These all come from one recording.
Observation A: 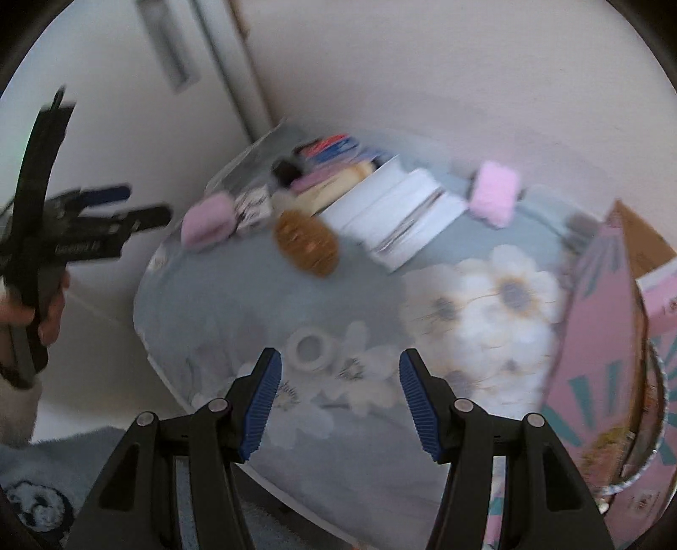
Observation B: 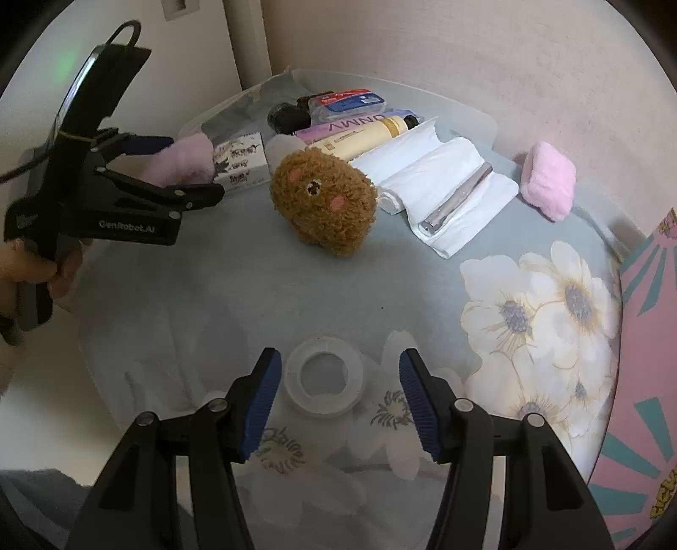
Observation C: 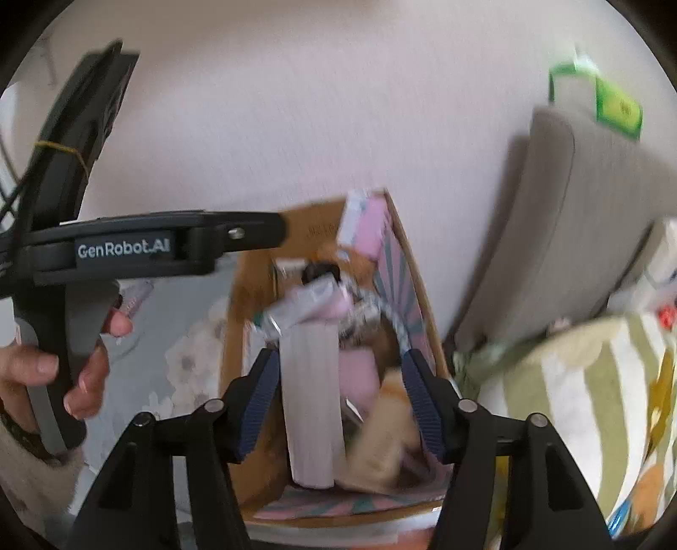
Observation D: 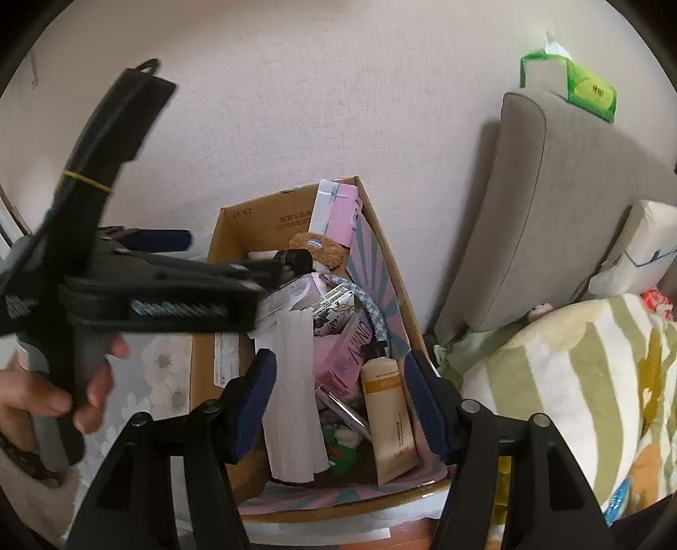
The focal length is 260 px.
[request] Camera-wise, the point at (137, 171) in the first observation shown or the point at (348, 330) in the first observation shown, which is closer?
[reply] the point at (348, 330) in the first observation shown
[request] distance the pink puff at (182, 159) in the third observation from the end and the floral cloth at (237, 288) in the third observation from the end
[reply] roughly 11 centimetres
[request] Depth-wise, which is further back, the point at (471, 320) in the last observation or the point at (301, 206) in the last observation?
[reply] the point at (471, 320) in the last observation
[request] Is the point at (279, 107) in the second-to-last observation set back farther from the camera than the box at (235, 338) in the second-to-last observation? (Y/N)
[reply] Y
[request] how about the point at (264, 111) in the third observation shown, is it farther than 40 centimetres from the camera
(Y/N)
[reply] N
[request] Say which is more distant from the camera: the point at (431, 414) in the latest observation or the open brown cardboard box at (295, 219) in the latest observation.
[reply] the open brown cardboard box at (295, 219) in the latest observation
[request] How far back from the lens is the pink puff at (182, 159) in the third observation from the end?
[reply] roughly 16 centimetres
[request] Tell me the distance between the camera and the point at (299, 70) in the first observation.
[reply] roughly 27 centimetres
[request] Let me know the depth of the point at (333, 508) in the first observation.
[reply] roughly 15 centimetres
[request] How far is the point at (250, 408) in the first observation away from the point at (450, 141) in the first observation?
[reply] roughly 33 centimetres
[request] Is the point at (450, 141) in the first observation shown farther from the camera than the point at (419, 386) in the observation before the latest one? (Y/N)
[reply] Y
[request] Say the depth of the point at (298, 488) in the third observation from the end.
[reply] roughly 10 centimetres
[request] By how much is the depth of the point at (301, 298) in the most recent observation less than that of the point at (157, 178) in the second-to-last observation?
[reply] 6 centimetres
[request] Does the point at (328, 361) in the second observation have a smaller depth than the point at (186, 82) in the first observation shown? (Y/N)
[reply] Y
